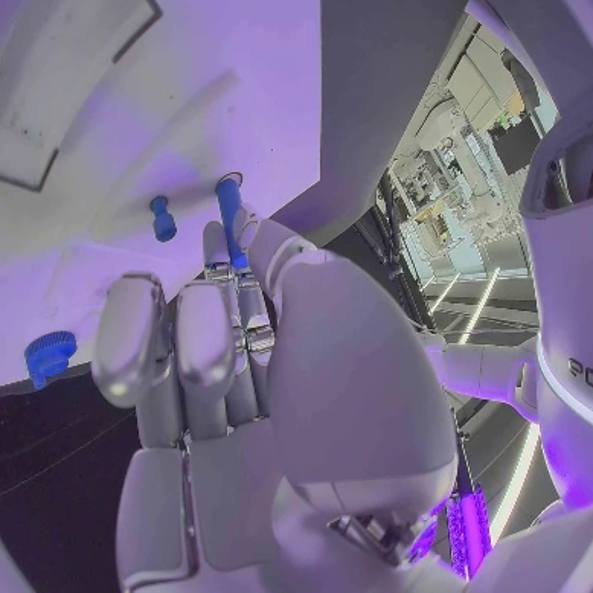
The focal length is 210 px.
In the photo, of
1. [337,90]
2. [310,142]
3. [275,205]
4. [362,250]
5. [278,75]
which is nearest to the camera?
[278,75]

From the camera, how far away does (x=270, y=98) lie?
0.098 m

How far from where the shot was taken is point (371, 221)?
69.0 centimetres

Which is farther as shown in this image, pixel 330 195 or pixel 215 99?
pixel 330 195

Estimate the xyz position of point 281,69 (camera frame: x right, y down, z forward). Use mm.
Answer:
(-8, -98, 85)

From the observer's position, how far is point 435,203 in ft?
8.506

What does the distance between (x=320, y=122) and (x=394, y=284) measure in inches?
23.94

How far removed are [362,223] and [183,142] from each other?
664 mm

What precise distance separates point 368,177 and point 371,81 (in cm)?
22.4

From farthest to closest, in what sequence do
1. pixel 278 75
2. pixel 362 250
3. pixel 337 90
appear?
1. pixel 362 250
2. pixel 337 90
3. pixel 278 75

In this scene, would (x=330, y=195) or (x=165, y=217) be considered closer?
(x=165, y=217)

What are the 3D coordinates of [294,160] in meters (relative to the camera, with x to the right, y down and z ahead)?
(-0.001, -0.098, 0.171)

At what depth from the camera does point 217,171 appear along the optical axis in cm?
12.1

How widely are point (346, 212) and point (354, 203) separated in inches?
1.29

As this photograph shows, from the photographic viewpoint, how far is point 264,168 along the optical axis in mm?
152

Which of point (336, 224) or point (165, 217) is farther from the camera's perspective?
point (336, 224)

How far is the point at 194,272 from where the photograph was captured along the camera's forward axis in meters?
0.232

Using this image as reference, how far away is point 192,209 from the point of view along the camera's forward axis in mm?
135

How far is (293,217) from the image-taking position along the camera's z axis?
28.6 centimetres

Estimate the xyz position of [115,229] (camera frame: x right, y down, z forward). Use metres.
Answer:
(-0.113, -0.033, 0.096)

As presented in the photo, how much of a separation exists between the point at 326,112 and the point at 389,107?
0.097m

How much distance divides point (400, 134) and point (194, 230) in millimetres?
292

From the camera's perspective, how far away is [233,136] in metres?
0.106
